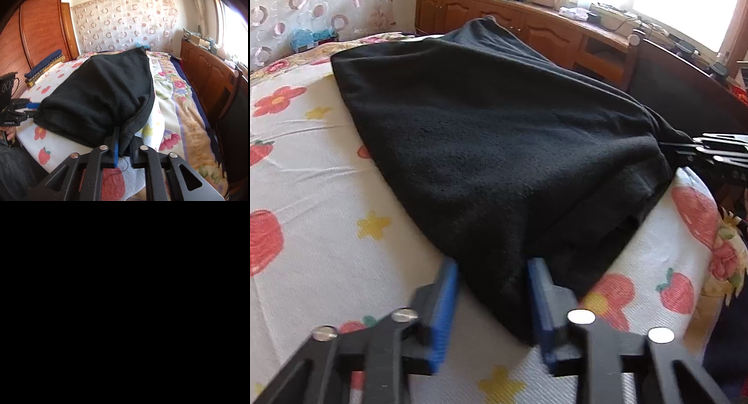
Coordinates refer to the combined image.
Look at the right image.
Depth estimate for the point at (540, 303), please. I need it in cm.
The distance between the camera and the point at (540, 303) comes out to 8.7 cm.

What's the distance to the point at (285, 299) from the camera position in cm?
The range from the camera to the point at (285, 299) is 9.8 cm.

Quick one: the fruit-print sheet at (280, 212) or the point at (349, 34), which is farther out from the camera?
In this photo, of the point at (349, 34) and the fruit-print sheet at (280, 212), the more distant one is the point at (349, 34).

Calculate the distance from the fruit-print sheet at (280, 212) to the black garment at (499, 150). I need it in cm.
The distance separating the fruit-print sheet at (280, 212) and the black garment at (499, 150) is roughly 14.6 cm.

